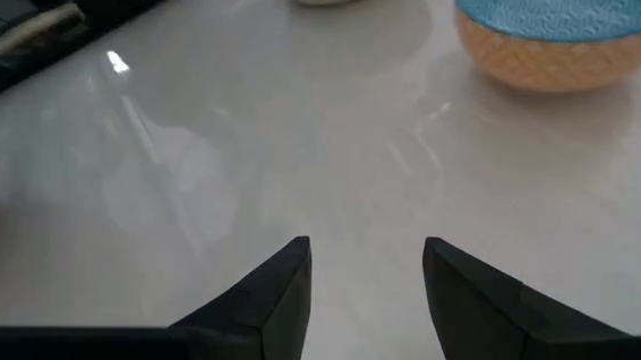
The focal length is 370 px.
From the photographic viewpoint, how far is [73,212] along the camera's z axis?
0.904 feet

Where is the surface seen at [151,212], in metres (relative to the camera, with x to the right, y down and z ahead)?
(-0.115, 0.022, 0.254)

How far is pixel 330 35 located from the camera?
31.9 cm

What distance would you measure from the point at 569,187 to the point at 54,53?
51.7cm

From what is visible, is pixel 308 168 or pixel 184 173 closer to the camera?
pixel 308 168

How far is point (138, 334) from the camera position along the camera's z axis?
0.04 m

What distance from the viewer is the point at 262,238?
218mm

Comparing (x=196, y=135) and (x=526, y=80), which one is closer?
(x=526, y=80)

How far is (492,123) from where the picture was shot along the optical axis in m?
0.22

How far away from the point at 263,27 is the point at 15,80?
0.974 feet

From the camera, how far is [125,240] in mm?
246

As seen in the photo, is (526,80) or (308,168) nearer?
(526,80)

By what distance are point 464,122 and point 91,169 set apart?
0.931ft

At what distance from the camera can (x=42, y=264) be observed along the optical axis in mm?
253

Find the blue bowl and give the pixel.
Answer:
(561, 32)

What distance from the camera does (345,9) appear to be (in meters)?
0.34

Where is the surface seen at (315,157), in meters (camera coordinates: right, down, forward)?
(-0.003, -0.014, 0.243)

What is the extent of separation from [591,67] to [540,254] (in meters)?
0.10
